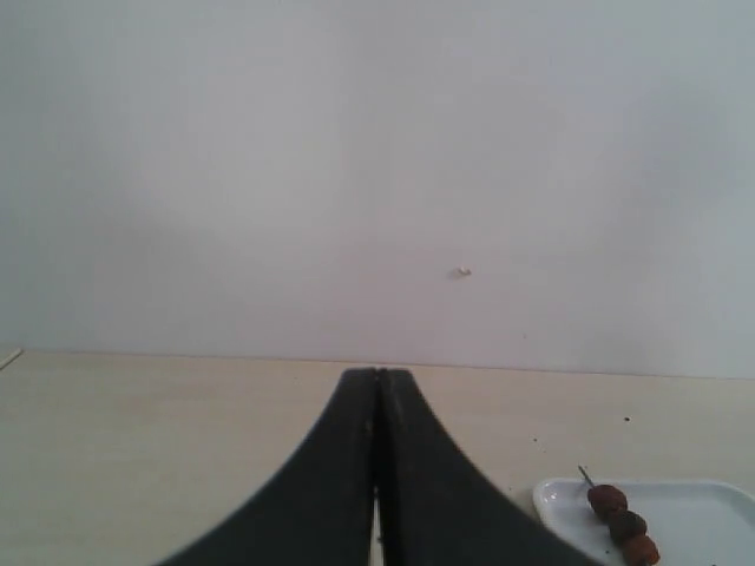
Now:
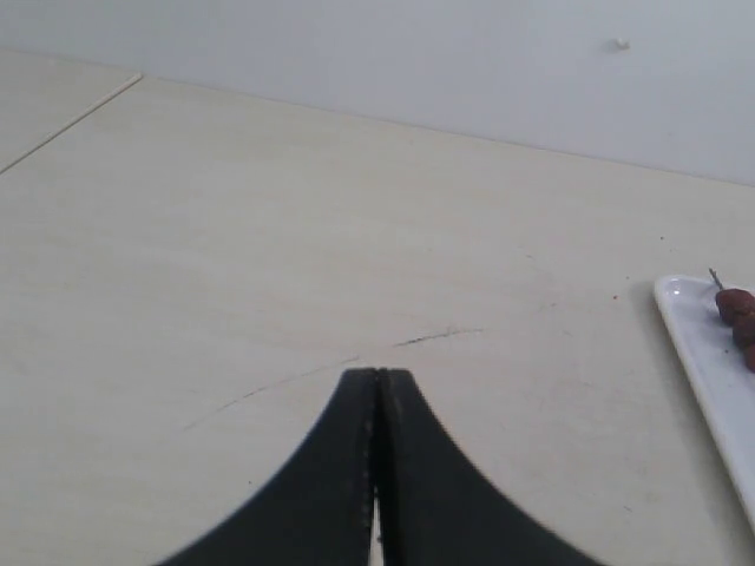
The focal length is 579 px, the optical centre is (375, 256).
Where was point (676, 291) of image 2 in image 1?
[553, 496]
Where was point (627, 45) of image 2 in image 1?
[468, 271]
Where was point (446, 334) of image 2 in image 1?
out of view
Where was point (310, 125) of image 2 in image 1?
[197, 375]
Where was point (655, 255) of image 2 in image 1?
[531, 459]
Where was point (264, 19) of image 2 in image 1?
[147, 285]
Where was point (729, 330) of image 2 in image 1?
[606, 528]
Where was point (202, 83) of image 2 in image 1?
[86, 348]
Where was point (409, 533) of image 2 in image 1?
on the gripper
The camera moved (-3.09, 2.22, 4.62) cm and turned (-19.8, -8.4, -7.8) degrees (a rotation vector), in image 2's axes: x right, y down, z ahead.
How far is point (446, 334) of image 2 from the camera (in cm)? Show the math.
Same point in image 1: out of view, so can't triangulate
Estimated depth ≈ 39.3 cm
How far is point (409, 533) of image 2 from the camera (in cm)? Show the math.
Same point in image 1: it moves with the camera, so can't triangulate
Estimated depth ≈ 6.4 cm
